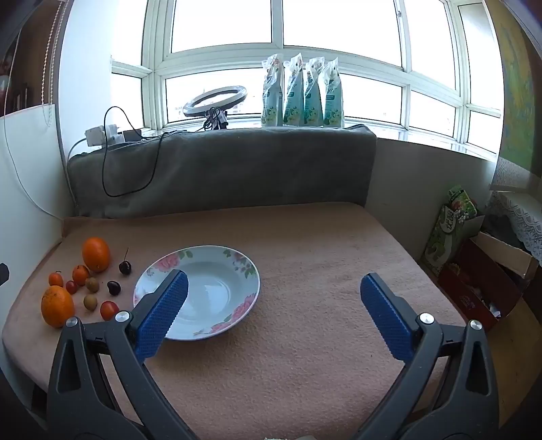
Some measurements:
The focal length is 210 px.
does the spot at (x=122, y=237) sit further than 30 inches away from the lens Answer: nope
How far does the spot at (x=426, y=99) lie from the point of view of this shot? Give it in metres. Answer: 1.041 metres
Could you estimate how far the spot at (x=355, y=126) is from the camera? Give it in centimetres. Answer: 45.4 centimetres
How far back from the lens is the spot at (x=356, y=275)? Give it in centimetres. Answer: 29.9 centimetres
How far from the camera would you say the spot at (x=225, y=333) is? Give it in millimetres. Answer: 217 millimetres
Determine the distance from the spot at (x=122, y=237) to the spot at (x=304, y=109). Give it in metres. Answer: 0.599 metres
